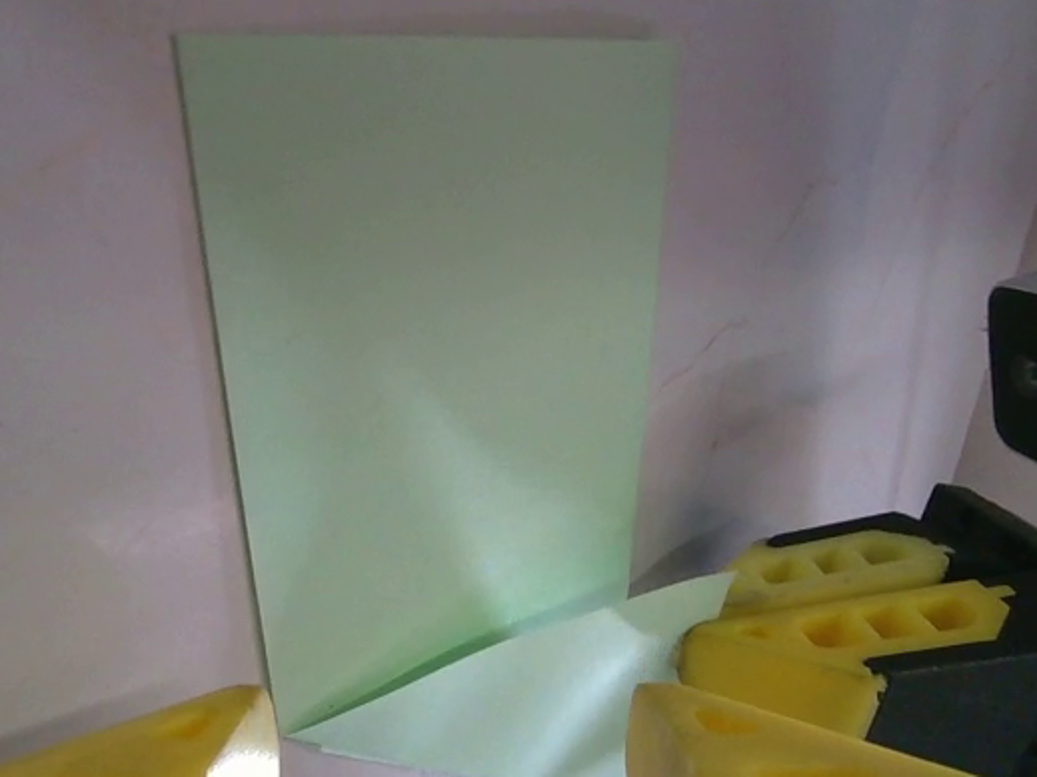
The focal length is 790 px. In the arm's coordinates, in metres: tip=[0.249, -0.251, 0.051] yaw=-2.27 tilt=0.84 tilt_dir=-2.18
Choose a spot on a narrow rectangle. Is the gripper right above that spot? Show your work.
Narrow rectangle: pixel (438, 336)
Where the gripper would land: (269, 610)
Gap right in the picture ≈ 0.036 m
Gap up in the picture ≈ 0.034 m
Picture right, in the arm's axes = (cos(yaw), sin(yaw)) = (cos(-2.27), sin(-2.27)) = (-0.644, -0.765)
Picture up, in the arm's axes = (-sin(yaw), cos(yaw)) = (0.765, -0.644)
Move = gap right × picture right + gap up × picture up = 0.036 × (-0.644, -0.765) + 0.034 × (0.765, -0.644) = (0.003, -0.049) m
Target = tip + move = (0.249, -0.251) + (0.003, -0.049) = (0.252, -0.300) m
Distance to move = √(0.003² + (-0.049)²) = 0.049 m
Lined up (within 0.02 m)? 0.049 ≥ 0.02, so no
